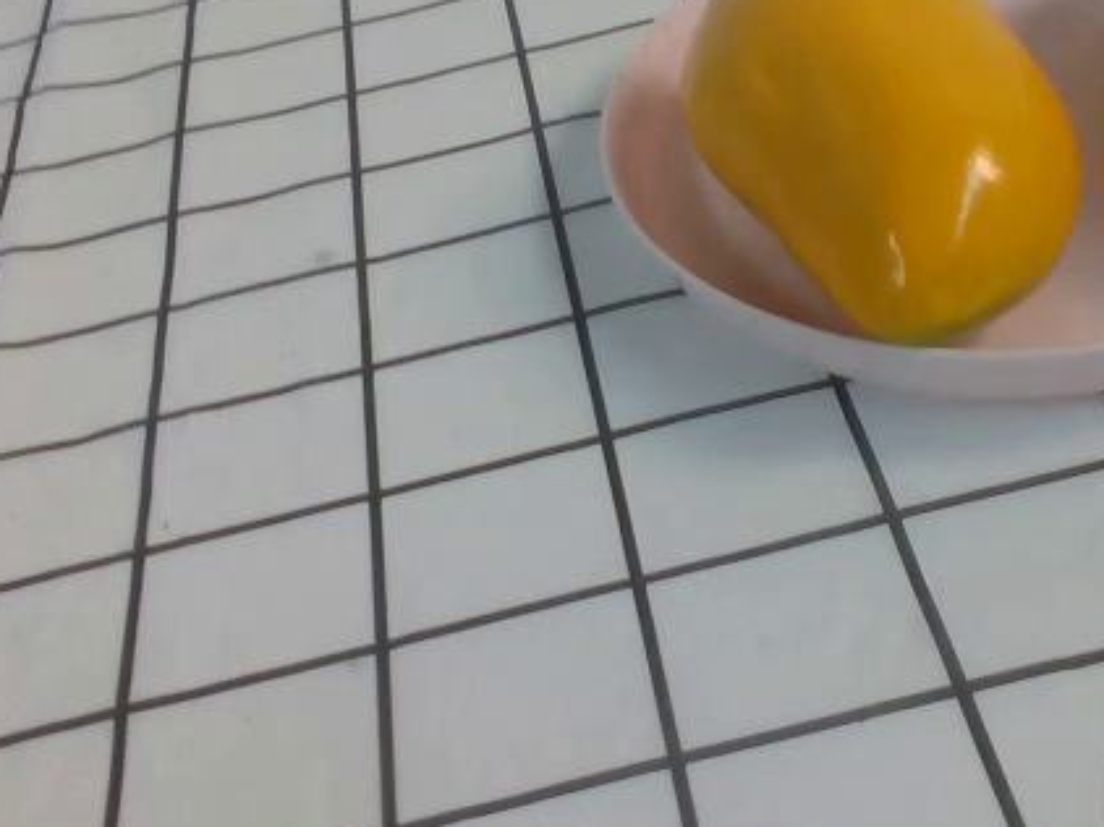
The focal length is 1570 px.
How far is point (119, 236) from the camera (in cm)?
40.1
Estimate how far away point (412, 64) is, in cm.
43.8
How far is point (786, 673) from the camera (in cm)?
26.5
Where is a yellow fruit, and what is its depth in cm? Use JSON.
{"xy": [867, 105], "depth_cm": 28.9}
